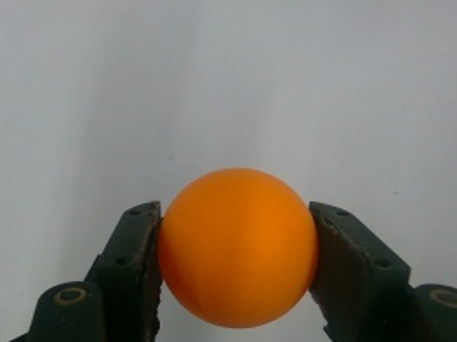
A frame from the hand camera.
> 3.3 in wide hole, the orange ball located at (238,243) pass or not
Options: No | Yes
Yes
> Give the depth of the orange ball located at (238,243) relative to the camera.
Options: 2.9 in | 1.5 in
2.9 in
